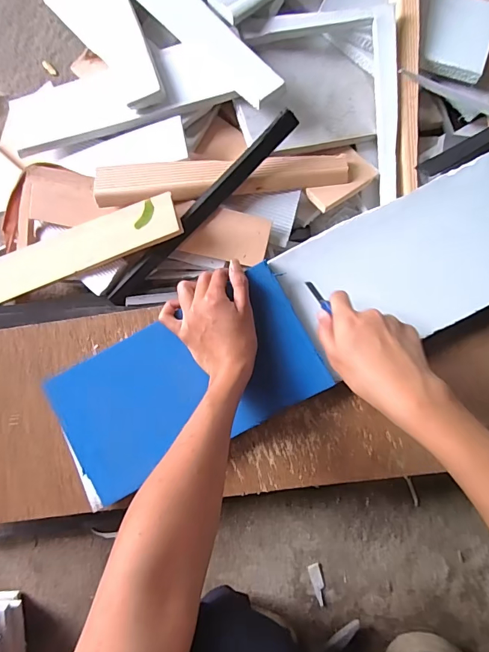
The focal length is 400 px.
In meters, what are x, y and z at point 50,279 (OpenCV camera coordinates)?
(-0.242, -0.057, 0.496)

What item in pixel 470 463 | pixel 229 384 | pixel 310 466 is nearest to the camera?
pixel 470 463

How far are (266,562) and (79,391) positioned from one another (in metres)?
0.320

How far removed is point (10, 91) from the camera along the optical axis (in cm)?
55.7

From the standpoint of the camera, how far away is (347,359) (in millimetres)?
331

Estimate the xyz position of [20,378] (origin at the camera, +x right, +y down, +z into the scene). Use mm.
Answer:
(-264, 62, 465)

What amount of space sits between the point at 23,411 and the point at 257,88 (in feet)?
1.482

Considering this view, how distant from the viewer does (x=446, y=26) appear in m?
0.500

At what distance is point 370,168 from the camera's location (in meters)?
0.475

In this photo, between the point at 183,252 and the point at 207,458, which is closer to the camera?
the point at 207,458

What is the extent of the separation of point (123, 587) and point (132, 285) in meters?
0.334

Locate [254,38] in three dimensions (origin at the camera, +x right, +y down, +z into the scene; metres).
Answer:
(0.012, -0.340, 0.490)

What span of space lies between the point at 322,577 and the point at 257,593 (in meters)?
0.084

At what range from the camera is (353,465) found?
1.466ft

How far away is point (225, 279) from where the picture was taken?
41.7cm

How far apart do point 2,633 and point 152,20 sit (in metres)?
0.749

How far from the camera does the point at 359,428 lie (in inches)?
17.58

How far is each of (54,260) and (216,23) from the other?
336 mm

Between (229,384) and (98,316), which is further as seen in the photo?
(98,316)

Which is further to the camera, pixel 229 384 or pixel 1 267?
pixel 1 267

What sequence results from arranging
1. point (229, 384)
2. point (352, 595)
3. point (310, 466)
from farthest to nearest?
point (352, 595) → point (310, 466) → point (229, 384)

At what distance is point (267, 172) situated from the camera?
45.6 cm

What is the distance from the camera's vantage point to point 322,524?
50.9 centimetres
